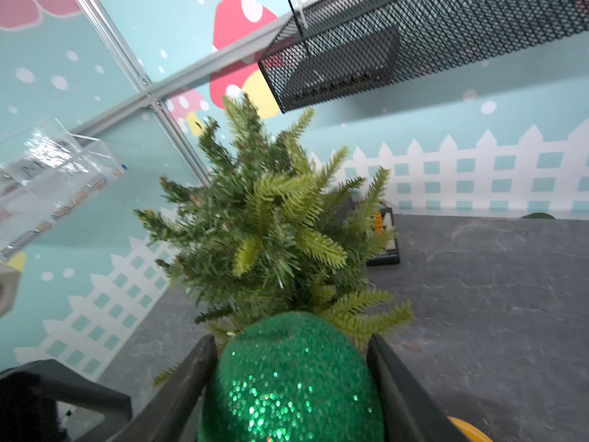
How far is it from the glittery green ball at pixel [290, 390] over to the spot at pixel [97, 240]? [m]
0.78
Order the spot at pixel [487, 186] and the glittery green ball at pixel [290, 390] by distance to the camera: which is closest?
glittery green ball at pixel [290, 390]
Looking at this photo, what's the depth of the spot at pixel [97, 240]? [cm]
65
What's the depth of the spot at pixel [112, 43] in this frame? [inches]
25
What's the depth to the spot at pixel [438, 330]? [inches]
16
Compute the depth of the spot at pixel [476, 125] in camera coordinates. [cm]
45
